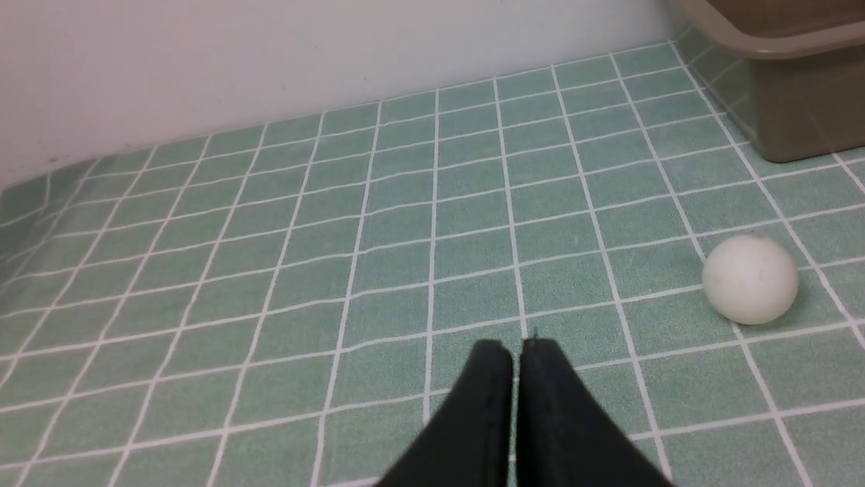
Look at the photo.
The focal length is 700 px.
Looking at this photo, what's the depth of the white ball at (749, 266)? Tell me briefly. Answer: Around 304 millimetres.
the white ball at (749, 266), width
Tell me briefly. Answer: That'd be about 39 millimetres.
